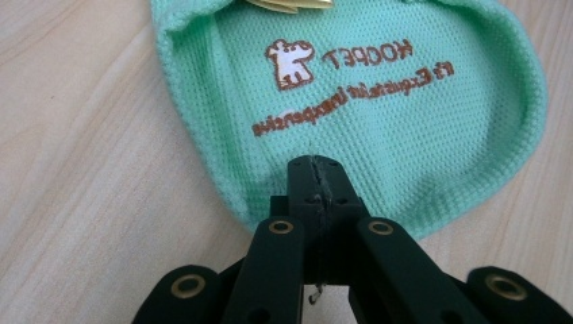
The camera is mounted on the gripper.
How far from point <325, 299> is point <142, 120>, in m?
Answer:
0.093 m
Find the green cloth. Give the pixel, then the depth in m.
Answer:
<377, 101>, 0.128 m
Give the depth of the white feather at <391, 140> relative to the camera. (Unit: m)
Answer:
not found
